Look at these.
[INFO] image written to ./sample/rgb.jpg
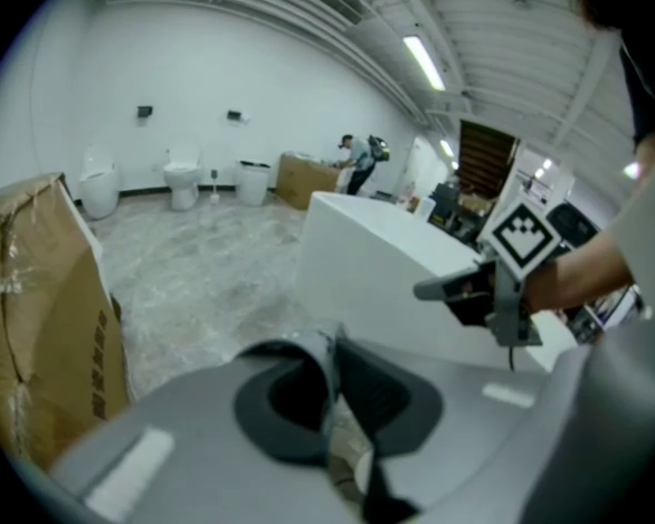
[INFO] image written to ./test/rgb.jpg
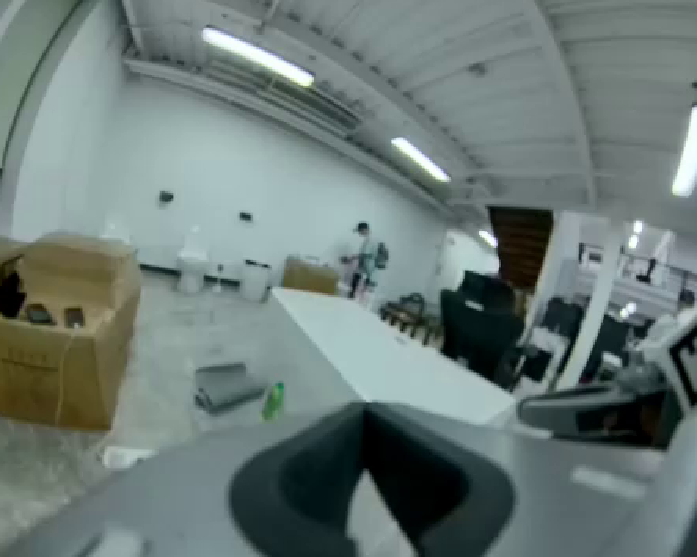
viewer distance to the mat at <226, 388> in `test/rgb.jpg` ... 118 centimeters
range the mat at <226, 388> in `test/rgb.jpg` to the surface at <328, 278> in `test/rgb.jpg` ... 229 centimeters
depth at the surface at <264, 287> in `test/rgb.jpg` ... 309 centimeters
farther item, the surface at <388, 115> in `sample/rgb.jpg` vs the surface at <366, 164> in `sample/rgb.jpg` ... The surface at <388, 115> in `sample/rgb.jpg`
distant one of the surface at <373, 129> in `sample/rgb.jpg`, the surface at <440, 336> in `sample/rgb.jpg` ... The surface at <373, 129> in `sample/rgb.jpg`
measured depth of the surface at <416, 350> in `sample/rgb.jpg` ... 43 centimeters
